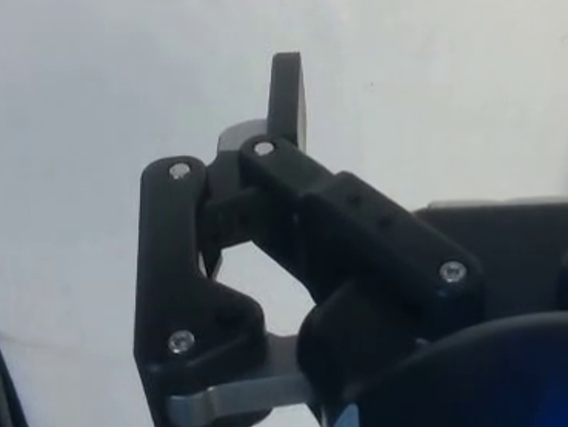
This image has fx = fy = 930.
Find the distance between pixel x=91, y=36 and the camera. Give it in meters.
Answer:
0.530 meters
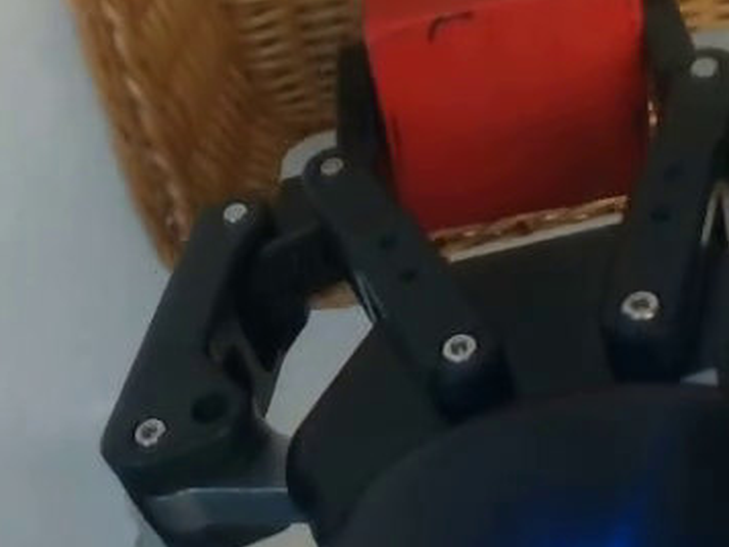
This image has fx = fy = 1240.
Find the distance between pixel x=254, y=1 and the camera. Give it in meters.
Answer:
0.351 meters
